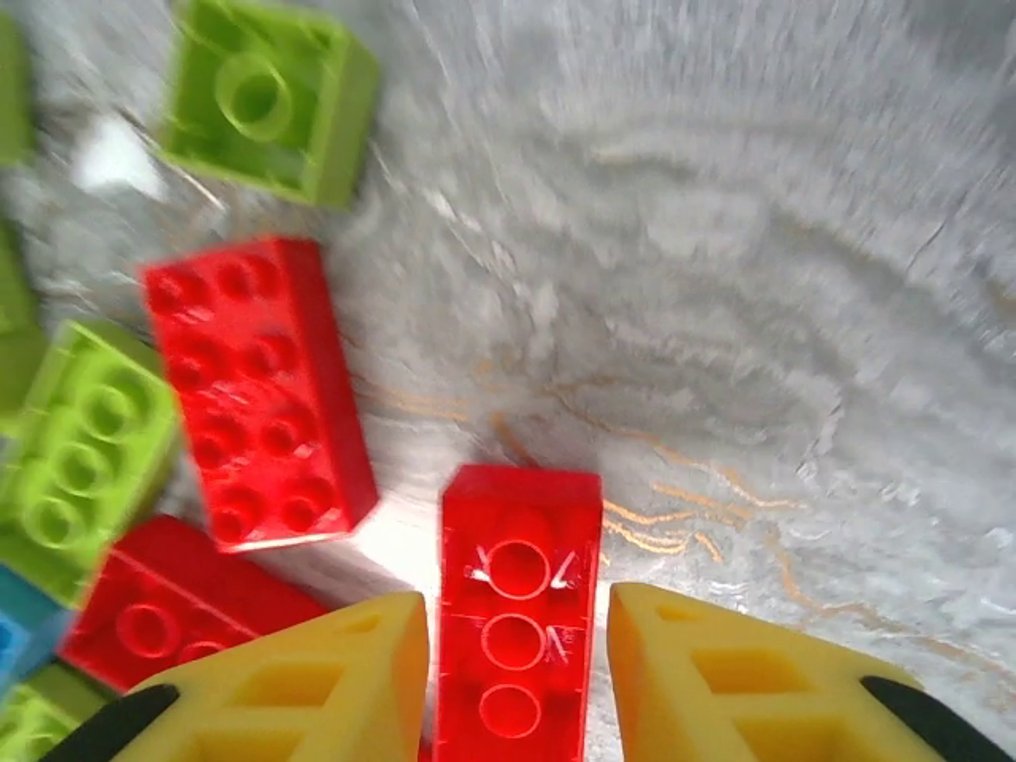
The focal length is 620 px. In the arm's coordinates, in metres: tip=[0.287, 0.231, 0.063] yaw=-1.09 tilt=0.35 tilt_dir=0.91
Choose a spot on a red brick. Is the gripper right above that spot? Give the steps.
Red brick: pixel (518, 540)
Spot straight below the gripper: (534, 556)
Gap right in the image ≈ -0.003 m
Gap up in the image ≈ 0.004 m
Image right, in the arm's axes = (cos(yaw), sin(yaw)) = (cos(-1.09), sin(-1.09)) = (0.462, -0.887)
Image up, in the arm's axes = (-sin(yaw), cos(yaw)) = (0.887, 0.462)
Move = gap right × image right + gap up × image up = -0.003 × (0.462, -0.887) + 0.004 × (0.887, 0.462) = (0.002, 0.005) m
Target = tip + move = (0.287, 0.231) + (0.002, 0.005) = (0.289, 0.236) m
Distance to move = √(0.002² + 0.005²) = 0.005 m
Lined up (within 0.02 m)? 0.005 < 0.02, so yes
